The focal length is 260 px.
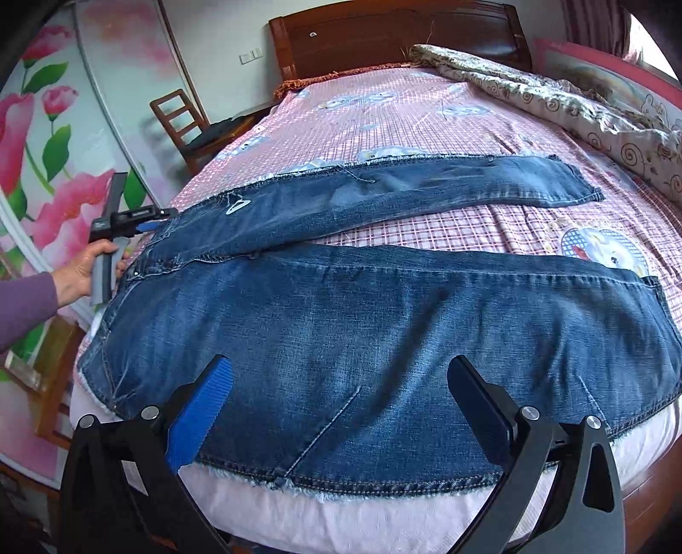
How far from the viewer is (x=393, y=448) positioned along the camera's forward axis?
0.475 ft

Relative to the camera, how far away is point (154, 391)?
0.201m

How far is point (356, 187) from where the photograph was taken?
32.7 cm

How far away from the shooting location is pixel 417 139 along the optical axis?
439mm

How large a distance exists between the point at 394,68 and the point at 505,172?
1.217 metres

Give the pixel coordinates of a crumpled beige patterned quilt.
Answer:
(554,97)

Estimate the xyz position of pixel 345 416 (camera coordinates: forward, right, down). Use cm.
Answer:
(16.4, 0.2, 8.9)

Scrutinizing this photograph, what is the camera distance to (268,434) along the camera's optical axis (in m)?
0.164

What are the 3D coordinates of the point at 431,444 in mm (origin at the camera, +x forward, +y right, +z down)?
(141, 58, 102)

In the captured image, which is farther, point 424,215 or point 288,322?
point 424,215

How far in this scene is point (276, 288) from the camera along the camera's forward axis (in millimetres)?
247

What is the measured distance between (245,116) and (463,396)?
5.701 feet

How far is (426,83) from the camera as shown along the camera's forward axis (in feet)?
2.610

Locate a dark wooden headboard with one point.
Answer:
(397, 38)

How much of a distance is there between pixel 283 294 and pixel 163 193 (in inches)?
65.35

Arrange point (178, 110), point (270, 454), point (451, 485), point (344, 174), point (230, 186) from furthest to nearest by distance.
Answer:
point (178, 110) → point (230, 186) → point (344, 174) → point (270, 454) → point (451, 485)

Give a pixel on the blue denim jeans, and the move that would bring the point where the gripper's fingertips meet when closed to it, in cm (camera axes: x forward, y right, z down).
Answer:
[384,332], offset (6.9, 3.1, -0.1)

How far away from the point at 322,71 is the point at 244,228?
165.9 cm

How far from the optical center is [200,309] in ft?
0.813
